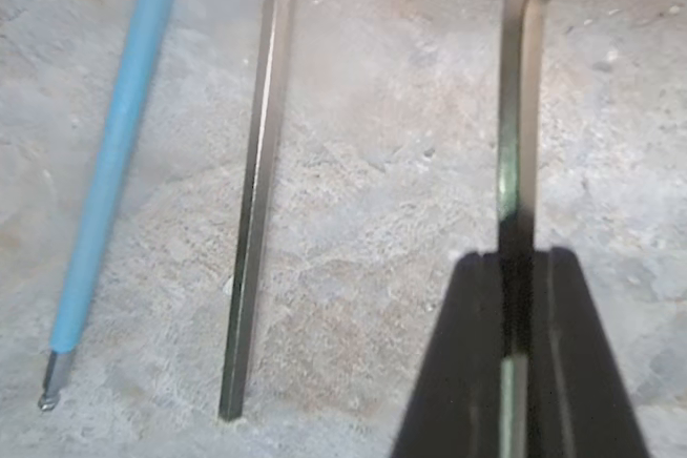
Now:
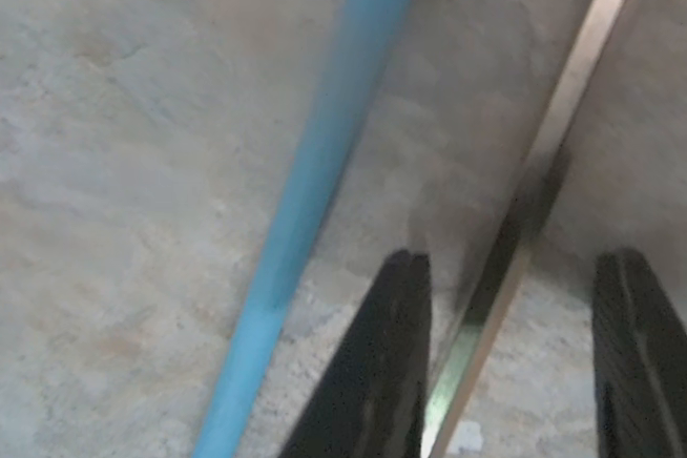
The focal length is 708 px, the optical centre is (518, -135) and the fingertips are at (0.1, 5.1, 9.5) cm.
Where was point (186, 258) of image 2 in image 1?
[52, 163]
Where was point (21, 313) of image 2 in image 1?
out of view
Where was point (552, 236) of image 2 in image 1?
[288, 114]
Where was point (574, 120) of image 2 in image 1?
[287, 31]
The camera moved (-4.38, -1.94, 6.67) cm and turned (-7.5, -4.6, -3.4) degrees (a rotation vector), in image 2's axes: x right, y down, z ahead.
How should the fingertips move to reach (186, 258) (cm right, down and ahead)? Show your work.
Same point in image 1: (52, 163)
Lens distortion: small
Without the rotation = (52, 163) rotated by (7.5, 4.6, 3.4) degrees = (134, 24)
Disparity in y = 24 - 258 = -234 px
Pixels from centre = 24 - (-135) = 159 px
Depth = (focal length * move down - pixels from centre * move ahead) / disparity = (708 * (-1.94) - 159 * 6.67) / (-234) = (-1373.52 - 1060.53) / (-234) = -2434.05 / (-234) = 10.4 cm
Right of the camera ≈ -4.9 cm
Down from the camera ≈ 5.4 cm
Offset = (right, down, depth) - fingertips = (-4.9, 5.4, 10.4) - (0.1, 5.1, 9.5) = (-5.0, 0.3, 0.9) cm
Between the fingers? maybe
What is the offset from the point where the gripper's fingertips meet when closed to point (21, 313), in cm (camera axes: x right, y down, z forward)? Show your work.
Same point in image 1: out of view, so can't triangulate
Depth by eye ≈ 11.0 cm
Right of the camera ≈ -7.7 cm
Down from the camera ≈ 6.5 cm
Offset = (right, down, depth) - fingertips = (-7.7, 6.5, 11.0) - (0.1, 5.1, 9.5) = (-7.8, 1.4, 1.5) cm
Between the fingers? no
